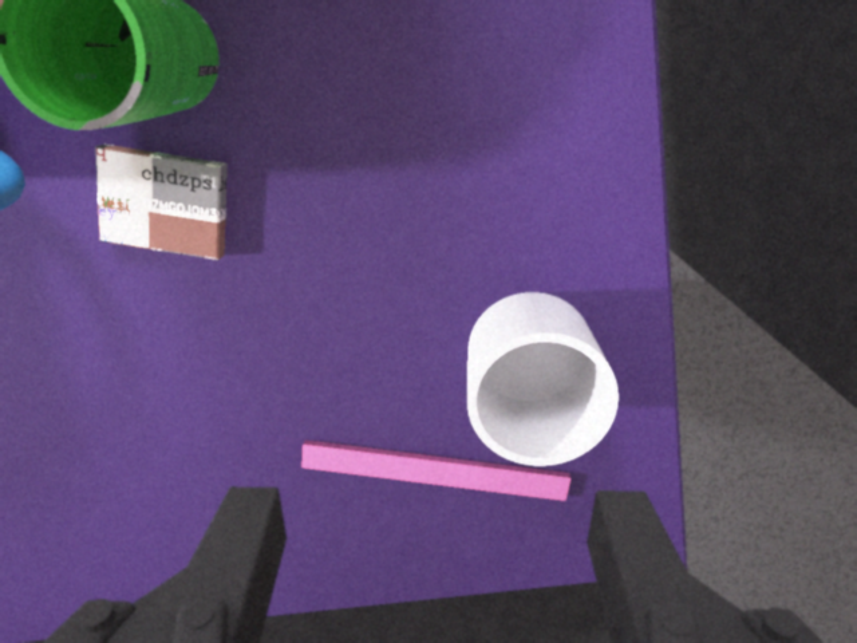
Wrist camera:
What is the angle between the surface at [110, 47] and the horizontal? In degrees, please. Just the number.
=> 86
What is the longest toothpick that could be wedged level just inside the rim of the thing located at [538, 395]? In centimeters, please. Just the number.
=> 4.9
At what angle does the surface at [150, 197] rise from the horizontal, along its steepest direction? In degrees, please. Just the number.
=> 0
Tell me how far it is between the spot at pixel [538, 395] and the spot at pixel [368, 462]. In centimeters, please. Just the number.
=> 8.6
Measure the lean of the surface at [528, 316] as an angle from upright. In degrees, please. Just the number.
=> 1
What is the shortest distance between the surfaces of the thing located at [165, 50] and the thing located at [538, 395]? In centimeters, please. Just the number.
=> 13.9
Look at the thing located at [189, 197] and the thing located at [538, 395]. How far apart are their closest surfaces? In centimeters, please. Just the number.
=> 11.1
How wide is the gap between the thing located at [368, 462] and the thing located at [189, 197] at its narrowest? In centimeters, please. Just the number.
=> 9.5
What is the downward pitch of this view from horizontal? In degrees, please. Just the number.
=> 69
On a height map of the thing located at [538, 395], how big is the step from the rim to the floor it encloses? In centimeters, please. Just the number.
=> 4.5
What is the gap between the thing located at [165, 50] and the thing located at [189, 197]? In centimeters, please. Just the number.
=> 1.7
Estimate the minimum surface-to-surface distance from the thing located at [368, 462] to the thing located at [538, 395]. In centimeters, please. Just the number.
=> 3.3
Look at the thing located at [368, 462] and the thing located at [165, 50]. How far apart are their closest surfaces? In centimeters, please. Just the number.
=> 15.4
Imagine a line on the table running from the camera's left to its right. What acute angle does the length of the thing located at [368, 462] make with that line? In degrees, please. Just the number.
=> 6
